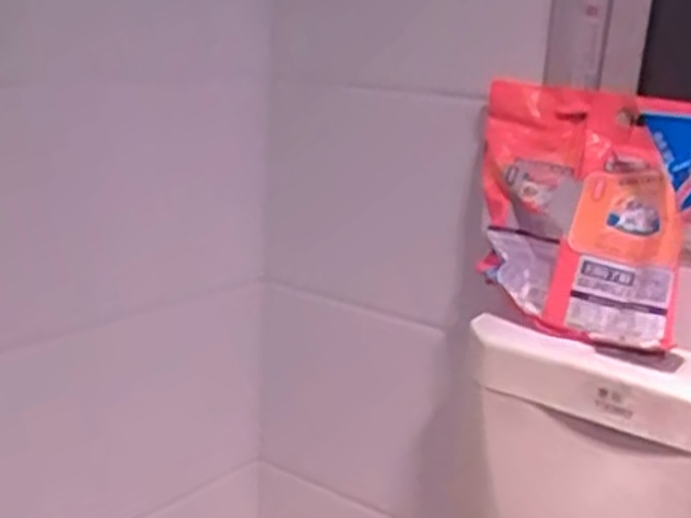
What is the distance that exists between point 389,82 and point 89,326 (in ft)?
2.243

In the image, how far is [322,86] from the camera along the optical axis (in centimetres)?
137.8

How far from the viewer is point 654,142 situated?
971 millimetres

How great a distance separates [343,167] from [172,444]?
52.2cm

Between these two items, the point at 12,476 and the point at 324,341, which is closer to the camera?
the point at 12,476

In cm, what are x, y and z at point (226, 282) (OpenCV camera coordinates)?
(-17.9, 3.5, 132.2)

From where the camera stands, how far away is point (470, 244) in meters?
1.131

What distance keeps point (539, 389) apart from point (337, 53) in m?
0.665

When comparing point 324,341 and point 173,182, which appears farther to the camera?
point 324,341

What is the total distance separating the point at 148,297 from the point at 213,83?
30.0 centimetres

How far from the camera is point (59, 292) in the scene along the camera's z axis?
1044 millimetres

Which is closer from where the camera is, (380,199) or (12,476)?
(12,476)

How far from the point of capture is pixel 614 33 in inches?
39.41

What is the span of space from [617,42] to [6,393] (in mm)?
813

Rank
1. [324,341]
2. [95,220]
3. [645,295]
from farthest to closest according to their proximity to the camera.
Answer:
[324,341] → [95,220] → [645,295]

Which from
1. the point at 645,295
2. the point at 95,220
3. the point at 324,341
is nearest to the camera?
the point at 645,295

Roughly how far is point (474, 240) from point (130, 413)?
531mm

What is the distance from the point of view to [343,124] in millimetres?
1449

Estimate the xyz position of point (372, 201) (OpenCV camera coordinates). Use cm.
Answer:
(4.7, -10.1, 153.1)

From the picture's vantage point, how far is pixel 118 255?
1.106 m

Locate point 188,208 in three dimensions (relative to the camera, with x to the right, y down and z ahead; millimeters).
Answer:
(-214, -69, 1198)

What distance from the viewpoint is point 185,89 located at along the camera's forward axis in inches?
41.72

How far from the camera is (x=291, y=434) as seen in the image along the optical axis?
1421mm
